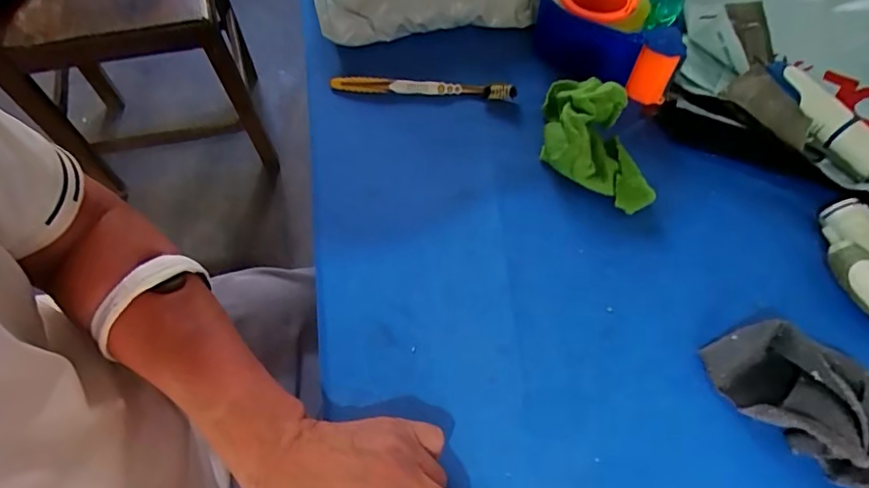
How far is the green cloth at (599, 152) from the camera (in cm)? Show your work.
Edges: (615, 82), (616, 207)
True span across the line of sight ≈ 11.3 cm
Apparent span = √((616 − 615)² + (207 − 82)²) = 125 px
Focal length ≈ 500 px
Distance = focal length × true span ÷ apparent span = 500 × 11.3 ÷ 125 = 45.2 cm
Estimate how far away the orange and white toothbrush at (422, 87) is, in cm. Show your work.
Edges: (329, 84), (516, 93)
True span across the line of sight ≈ 19.0 cm
Apparent span = √((516 − 329)² + (93 − 84)²) = 187 px
Distance = focal length × true span ÷ apparent span = 500 × 19.0 ÷ 187 = 50.8 cm
